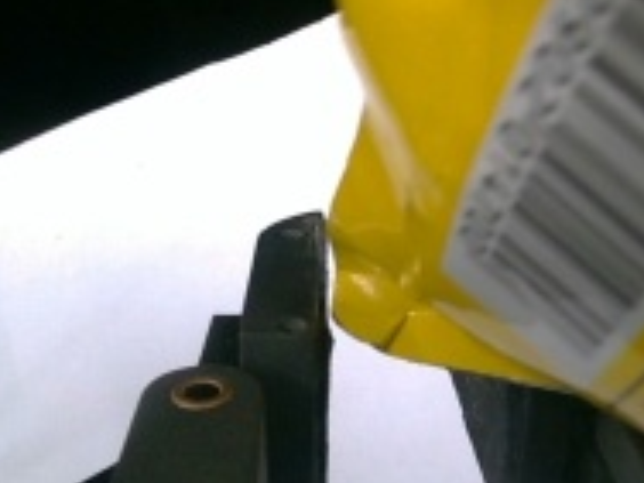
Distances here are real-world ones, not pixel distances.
The straight-line distance between the spot at pixel (87, 73) and the spot at pixel (577, 224) is 947mm.
The camera's distance to the spot at pixel (481, 340) comes out to 75mm.
Measured point to point, the spot at pixel (368, 296) and the spot at pixel (299, 357) are 10mm apart.
